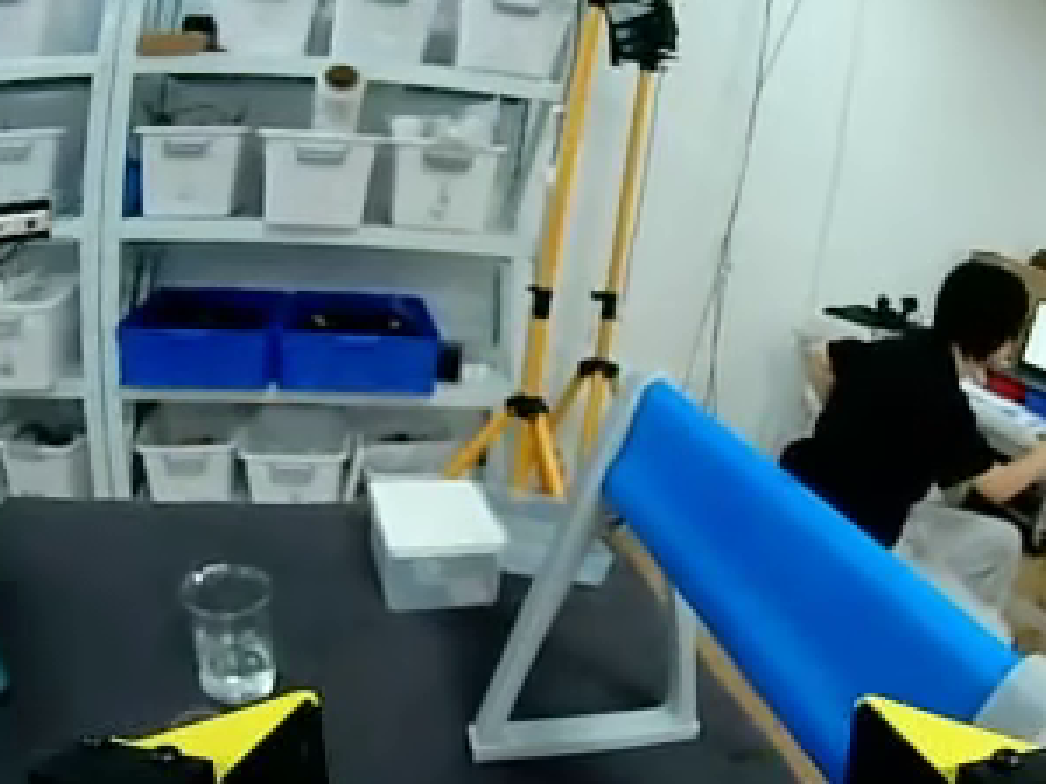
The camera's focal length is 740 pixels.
- What does the white tip box measure across, in inches? Tell me briefly.
- Something like 4.5 in.
